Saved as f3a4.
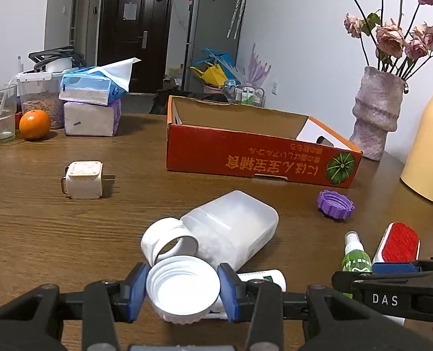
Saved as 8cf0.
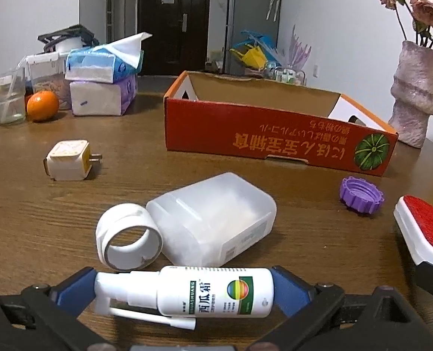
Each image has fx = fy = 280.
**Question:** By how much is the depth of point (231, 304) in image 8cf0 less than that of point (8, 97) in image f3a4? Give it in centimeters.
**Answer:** 29.3

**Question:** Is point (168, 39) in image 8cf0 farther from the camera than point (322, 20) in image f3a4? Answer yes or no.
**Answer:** yes

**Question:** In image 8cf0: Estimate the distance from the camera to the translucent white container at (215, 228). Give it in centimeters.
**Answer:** 18.2

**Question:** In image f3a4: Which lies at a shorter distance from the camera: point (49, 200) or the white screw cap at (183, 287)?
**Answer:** white screw cap at (183, 287)

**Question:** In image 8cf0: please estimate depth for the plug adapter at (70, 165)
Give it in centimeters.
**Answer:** 27.1

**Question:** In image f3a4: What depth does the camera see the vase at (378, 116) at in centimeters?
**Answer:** 62.4

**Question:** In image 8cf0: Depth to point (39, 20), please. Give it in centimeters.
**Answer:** 204.8

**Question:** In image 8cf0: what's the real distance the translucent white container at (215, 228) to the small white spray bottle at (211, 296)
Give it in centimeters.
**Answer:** 6.2

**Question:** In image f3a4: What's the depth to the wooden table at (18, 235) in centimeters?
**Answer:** 22.5

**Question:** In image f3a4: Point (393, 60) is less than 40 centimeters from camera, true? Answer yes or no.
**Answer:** no

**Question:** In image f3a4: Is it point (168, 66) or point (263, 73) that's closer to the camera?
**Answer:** point (263, 73)

